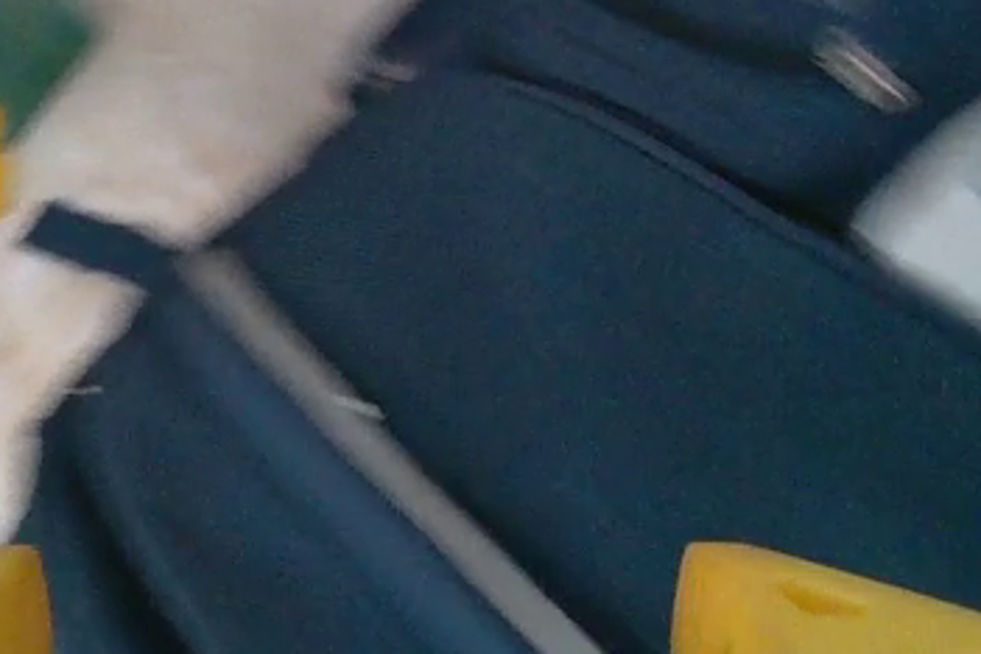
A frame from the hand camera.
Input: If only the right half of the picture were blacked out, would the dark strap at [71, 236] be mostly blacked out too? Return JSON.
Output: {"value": "no"}
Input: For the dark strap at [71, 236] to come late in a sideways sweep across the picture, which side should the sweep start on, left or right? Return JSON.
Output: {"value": "right"}
